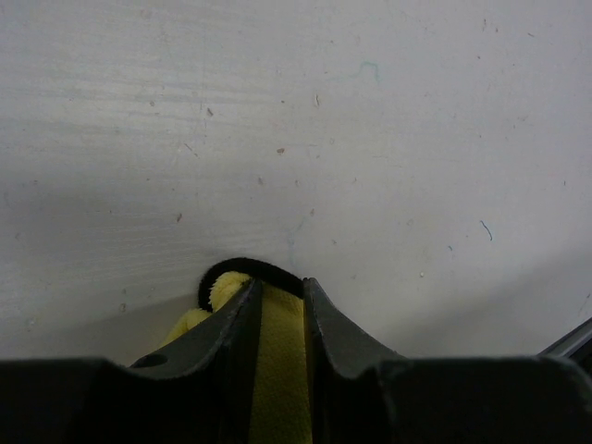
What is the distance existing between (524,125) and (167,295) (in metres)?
0.275

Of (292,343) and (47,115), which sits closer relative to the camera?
(47,115)

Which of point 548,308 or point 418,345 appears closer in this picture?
point 418,345

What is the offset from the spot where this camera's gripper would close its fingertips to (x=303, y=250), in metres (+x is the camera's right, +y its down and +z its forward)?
(0.009, -0.013, 0.016)

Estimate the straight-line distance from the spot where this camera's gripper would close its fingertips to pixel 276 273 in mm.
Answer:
7

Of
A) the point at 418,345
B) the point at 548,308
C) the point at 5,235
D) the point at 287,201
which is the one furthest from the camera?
the point at 548,308

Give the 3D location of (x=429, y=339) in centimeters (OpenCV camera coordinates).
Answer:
(8.2, 7.4, 23.2)

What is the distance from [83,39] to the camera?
106 millimetres

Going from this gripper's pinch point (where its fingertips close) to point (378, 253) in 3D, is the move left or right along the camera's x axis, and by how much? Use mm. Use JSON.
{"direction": "right", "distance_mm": 49}

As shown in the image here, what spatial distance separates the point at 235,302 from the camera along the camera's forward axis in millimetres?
115

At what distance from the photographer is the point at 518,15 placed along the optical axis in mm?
243

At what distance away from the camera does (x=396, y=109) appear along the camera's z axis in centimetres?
18.6

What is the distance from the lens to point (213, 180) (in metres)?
0.135

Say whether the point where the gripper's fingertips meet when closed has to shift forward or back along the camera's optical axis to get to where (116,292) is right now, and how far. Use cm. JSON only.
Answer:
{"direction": "back", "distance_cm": 2.8}

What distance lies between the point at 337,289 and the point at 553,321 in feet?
0.979

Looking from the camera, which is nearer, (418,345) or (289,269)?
(289,269)

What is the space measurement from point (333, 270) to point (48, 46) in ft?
0.446

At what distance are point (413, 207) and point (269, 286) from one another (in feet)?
0.332

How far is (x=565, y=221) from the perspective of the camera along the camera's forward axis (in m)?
0.338

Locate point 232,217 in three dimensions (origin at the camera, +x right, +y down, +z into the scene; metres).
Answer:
(-0.027, -0.003, 0.142)

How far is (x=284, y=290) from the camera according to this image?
149 mm

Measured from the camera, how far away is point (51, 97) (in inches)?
4.09

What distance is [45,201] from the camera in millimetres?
106

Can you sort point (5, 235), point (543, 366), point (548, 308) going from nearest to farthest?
point (543, 366), point (5, 235), point (548, 308)

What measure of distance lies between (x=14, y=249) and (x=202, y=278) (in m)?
0.058

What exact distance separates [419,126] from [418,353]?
13.9cm

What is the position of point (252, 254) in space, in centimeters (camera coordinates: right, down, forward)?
(-2.0, 1.2, 14.9)
